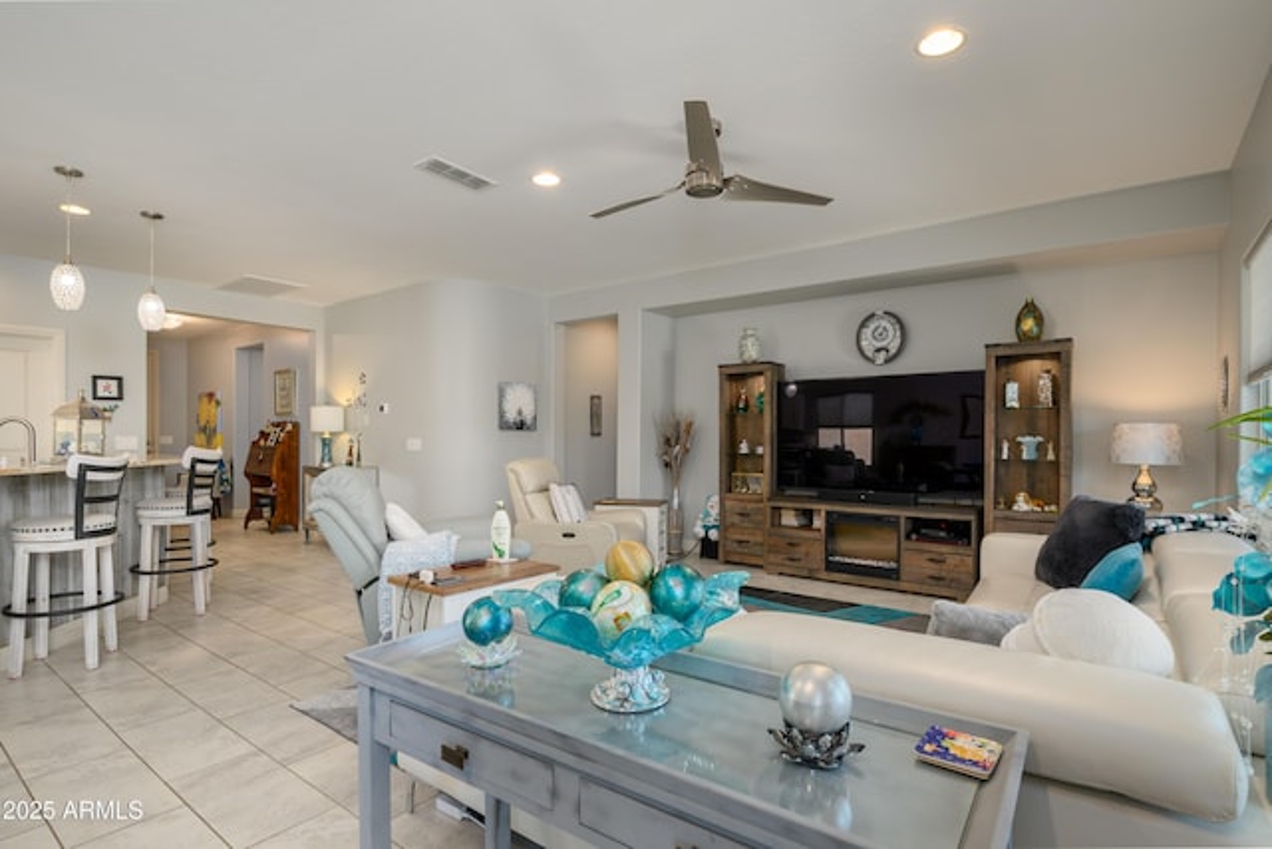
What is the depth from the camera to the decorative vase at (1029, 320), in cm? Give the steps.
Edges: (1030, 297), (1030, 341)
True size parallel to the image plane ≈ 30.8 cm
Apparent size = 341 − 297 = 44 px
Focal length ≈ 680 px
Depth = focal length × true size / apparent size = 680 × 30.8 / 44 = 476.0 cm
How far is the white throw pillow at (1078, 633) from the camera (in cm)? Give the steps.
Edges: (1001, 641), (1177, 673)
True size parallel to the image plane ≈ 35.7 cm
Apparent size = √((1177 − 1001)² + (673 − 641)²) = 179 px
Depth = focal length × true size / apparent size = 680 × 35.7 / 179 = 135.6 cm
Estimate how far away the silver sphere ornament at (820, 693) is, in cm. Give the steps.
Edges: (778, 697), (853, 697)
True size parallel to the image plane ≈ 11.6 cm
Apparent size = 853 − 778 = 75 px
Depth = focal length × true size / apparent size = 680 × 11.6 / 75 = 105.2 cm
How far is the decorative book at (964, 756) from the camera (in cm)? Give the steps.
Edges: (918, 741), (998, 764)
True size parallel to the image plane ≈ 13.1 cm
Apparent size = √((998 − 918)² + (764 − 741)²) = 83 px
Depth = focal length × true size / apparent size = 680 × 13.1 / 83 = 107.3 cm
